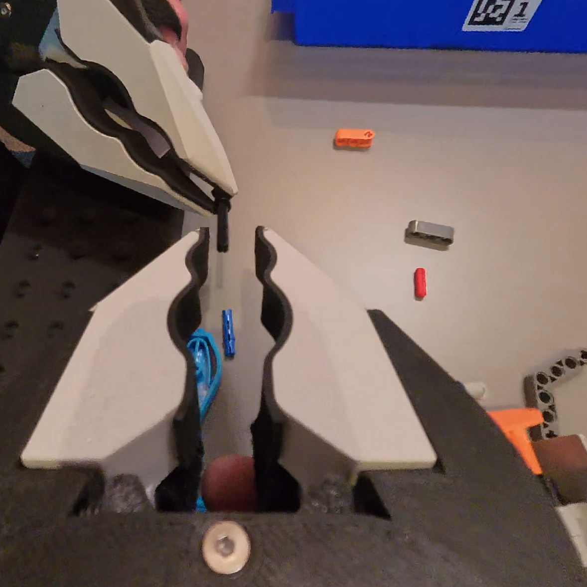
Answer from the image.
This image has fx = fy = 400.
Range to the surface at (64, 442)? 62 millimetres
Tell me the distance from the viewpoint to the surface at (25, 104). 154 millimetres
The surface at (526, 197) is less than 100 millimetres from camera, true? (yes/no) No
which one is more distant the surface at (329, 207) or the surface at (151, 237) The surface at (329, 207)
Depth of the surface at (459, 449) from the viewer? 72 millimetres
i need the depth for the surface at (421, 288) 218 millimetres
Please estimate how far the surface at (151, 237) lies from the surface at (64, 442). 156 millimetres
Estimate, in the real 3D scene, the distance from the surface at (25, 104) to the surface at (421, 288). 207 millimetres
